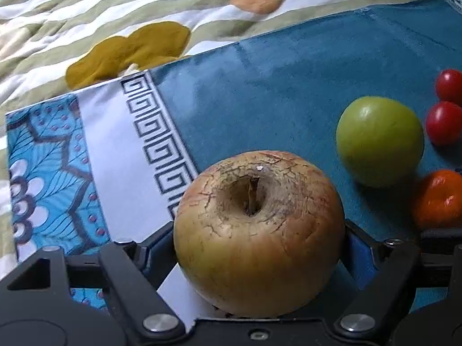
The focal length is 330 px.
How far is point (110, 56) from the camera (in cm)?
57.5
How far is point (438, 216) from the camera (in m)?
0.16
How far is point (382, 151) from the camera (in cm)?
16.7
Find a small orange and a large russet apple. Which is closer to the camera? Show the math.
Small orange: pixel (442, 203), depth ≈ 16.0 cm
Large russet apple: pixel (259, 225), depth ≈ 11.1 cm
Depths: 11.1 < 16.0
Closer to the camera: large russet apple
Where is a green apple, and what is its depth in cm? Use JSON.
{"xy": [380, 135], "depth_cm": 16.7}
